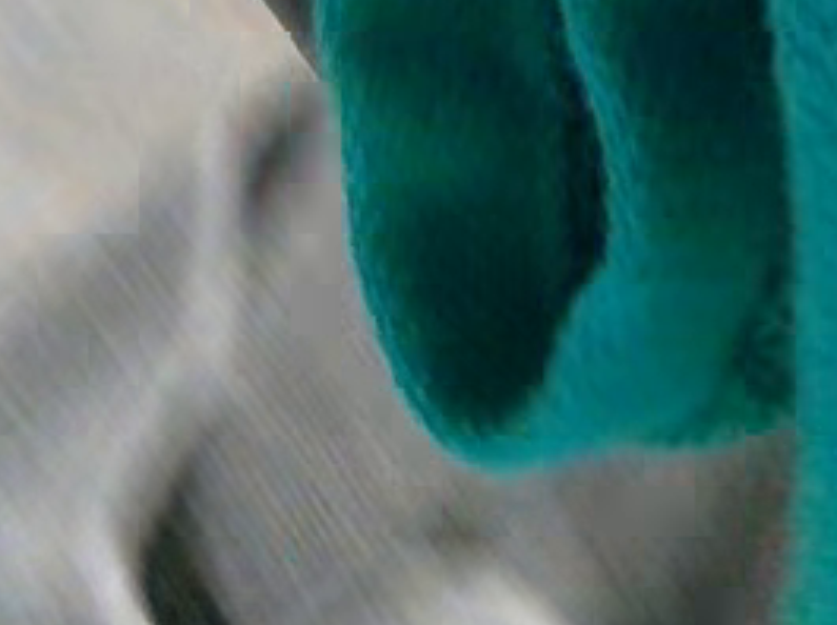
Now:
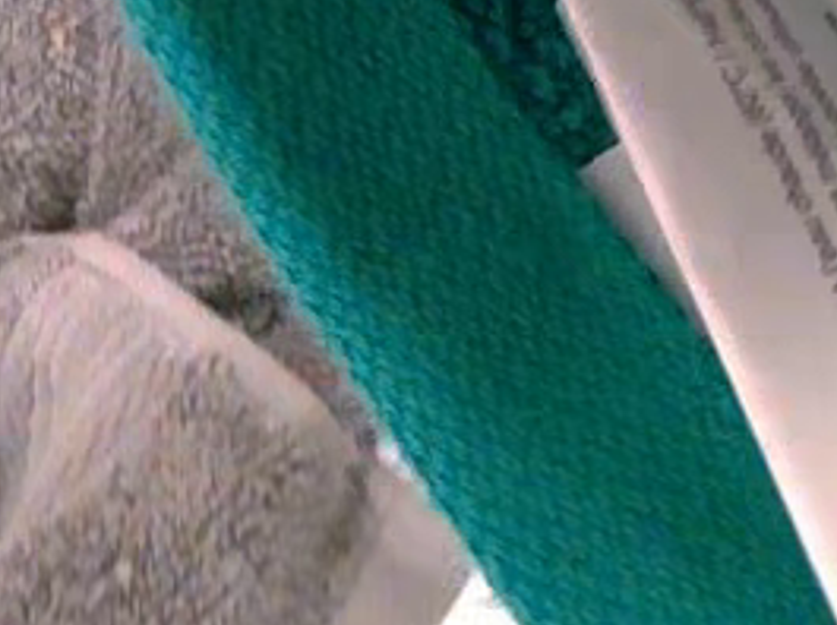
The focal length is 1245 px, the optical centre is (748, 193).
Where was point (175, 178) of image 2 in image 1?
[582, 533]
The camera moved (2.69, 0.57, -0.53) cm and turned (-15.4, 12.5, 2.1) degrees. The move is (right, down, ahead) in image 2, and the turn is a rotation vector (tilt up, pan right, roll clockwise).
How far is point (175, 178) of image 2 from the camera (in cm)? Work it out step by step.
In image 1: (582, 533)
Lens distortion: small
With the camera's turn undone = (582, 533) rotated by (15.4, -12.5, -2.1) degrees = (310, 209)
Disparity in x = 310 − 175 = 135 px
Pixels from centre = 310 − 748 = -438 px
Depth = (focal length × move right − pixels from centre × move ahead) / disparity = (1245 × 2.69 − (-438) × (-0.53)) / 135 = (3349.05 − 232.14) / 135 = 3116.91 / 135 = 23.1 cm
